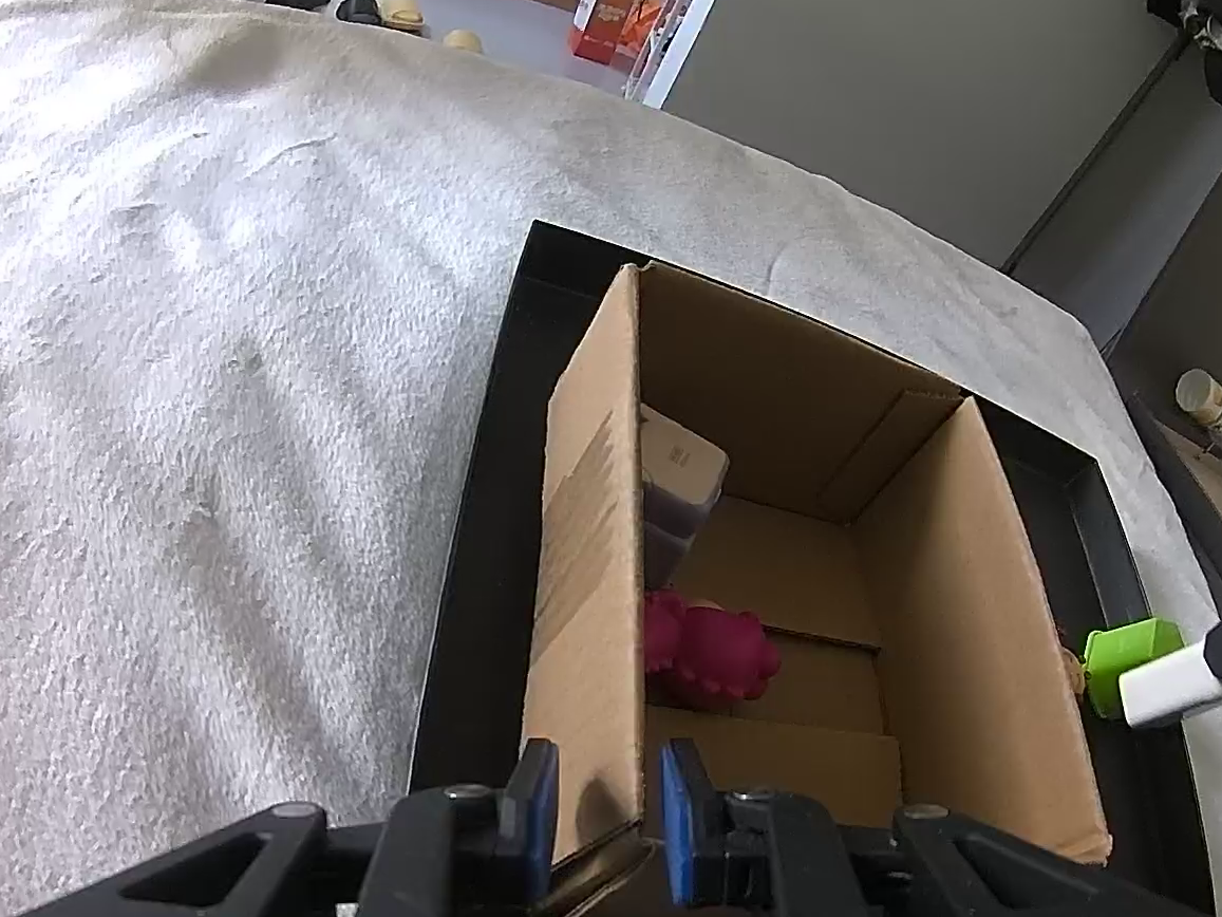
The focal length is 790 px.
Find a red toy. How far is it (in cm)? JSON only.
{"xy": [710, 657], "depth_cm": 25.4}
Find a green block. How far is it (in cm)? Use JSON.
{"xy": [1109, 653], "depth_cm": 37.5}
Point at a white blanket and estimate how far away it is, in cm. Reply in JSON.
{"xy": [147, 285], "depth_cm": 30.6}
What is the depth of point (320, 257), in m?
0.36
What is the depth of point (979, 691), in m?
0.25
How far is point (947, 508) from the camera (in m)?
0.29
